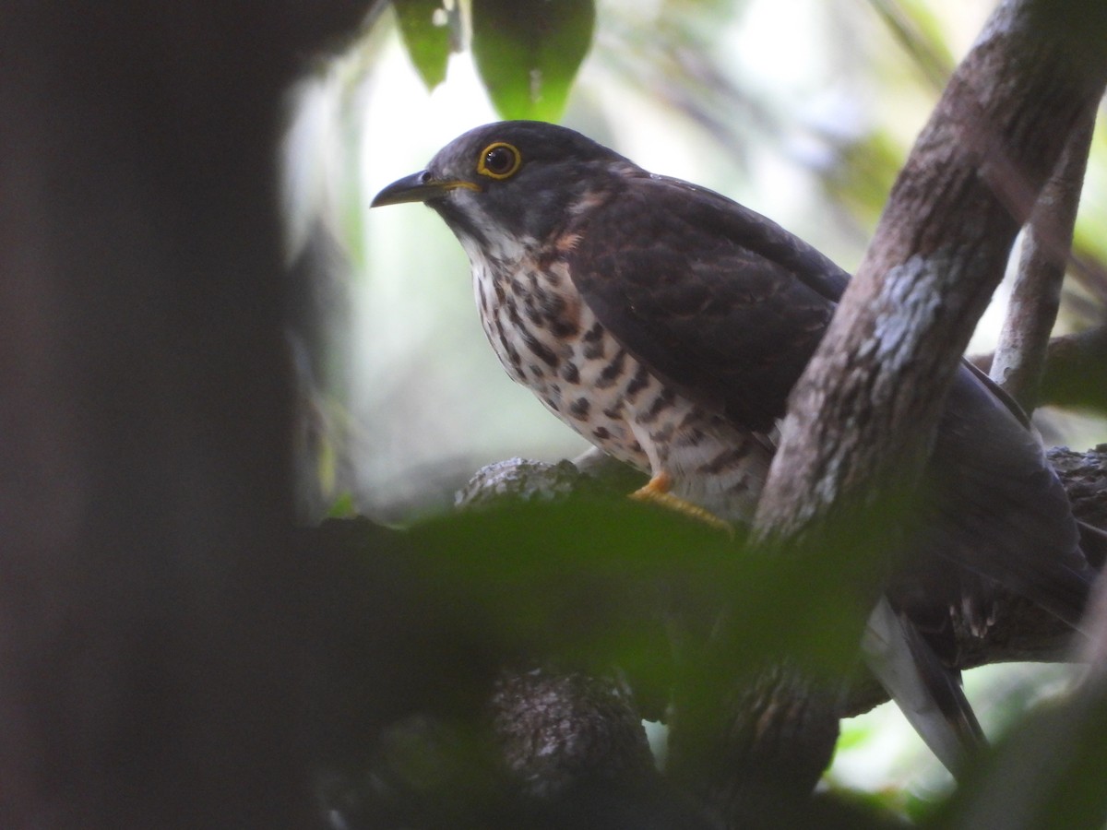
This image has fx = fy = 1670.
Is the breadth of the bird smaller than 200 millimeters?
Answer:
yes
Say the depth of the bird. (in mm)
Answer:
372
